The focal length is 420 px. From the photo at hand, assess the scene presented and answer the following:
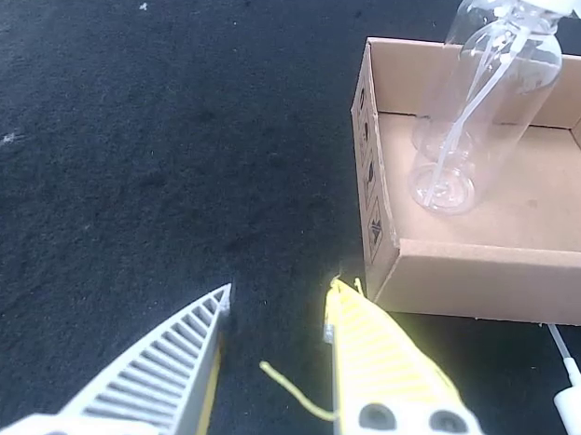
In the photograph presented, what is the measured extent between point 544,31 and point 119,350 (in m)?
0.212

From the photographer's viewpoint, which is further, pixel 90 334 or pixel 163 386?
pixel 90 334

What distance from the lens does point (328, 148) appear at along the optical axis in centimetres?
25.8

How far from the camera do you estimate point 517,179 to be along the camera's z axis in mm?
259

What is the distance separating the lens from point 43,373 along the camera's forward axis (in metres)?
0.169

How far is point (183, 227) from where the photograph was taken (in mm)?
215

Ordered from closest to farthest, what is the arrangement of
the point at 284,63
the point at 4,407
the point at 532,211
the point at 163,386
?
1. the point at 163,386
2. the point at 4,407
3. the point at 532,211
4. the point at 284,63

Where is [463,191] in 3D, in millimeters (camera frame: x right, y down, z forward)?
(98, -15, 243)

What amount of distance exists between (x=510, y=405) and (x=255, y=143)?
183 millimetres

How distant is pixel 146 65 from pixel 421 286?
228 millimetres

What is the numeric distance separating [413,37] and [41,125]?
0.274 m

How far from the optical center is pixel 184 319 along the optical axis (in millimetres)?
110

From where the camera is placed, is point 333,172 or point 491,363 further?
point 333,172

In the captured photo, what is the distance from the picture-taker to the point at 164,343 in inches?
3.86

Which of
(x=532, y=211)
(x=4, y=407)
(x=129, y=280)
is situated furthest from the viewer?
(x=532, y=211)

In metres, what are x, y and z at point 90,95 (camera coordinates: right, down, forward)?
(-0.126, -0.077, 0.264)

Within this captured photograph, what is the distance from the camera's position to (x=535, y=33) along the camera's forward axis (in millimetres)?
166

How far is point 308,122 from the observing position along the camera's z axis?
10.61 inches

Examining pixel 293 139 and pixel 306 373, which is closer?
pixel 306 373

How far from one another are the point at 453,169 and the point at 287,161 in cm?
9.1

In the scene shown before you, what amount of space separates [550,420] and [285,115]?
0.208 meters

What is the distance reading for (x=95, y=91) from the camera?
26.6cm

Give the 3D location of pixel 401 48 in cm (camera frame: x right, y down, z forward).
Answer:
(6.3, -9.7, 24.5)
